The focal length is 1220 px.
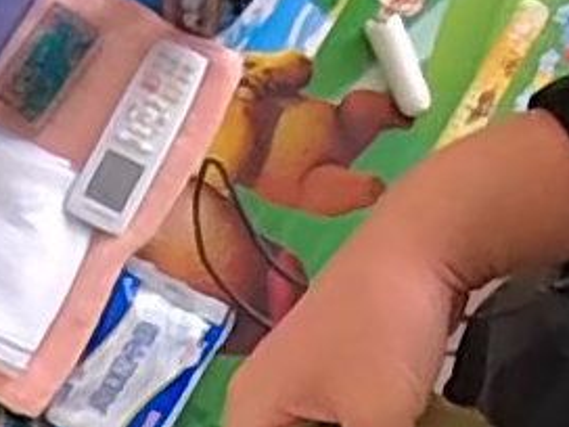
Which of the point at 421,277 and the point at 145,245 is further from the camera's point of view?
the point at 145,245

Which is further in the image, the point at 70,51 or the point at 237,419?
the point at 70,51

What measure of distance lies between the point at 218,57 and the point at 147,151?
3.72 inches

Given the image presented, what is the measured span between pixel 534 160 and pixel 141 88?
0.529m

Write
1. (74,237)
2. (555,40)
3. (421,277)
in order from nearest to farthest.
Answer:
(421,277) < (74,237) < (555,40)

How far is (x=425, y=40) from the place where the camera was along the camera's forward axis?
1.018m

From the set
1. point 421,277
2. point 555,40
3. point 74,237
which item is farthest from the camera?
point 555,40

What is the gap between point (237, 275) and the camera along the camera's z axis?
95.1 cm

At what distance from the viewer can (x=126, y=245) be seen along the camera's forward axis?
0.947m

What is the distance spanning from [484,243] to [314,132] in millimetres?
545

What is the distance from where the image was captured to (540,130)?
46.7cm

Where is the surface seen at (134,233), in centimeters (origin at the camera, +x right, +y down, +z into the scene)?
(-11.7, 1.6, 94.9)

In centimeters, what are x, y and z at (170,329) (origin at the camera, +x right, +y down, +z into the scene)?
(-8.8, 9.0, 94.6)

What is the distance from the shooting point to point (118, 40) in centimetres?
96.7

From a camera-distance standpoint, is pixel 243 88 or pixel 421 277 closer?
pixel 421 277

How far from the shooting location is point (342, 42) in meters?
1.011

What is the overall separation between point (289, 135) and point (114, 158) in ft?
0.484

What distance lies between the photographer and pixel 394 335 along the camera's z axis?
1.453ft

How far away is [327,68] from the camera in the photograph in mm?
1014

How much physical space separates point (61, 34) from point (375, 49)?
25.6 cm

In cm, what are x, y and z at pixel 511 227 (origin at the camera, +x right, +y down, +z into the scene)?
(8.4, 0.5, 45.9)

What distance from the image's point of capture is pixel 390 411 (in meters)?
0.446

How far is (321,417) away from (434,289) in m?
0.065
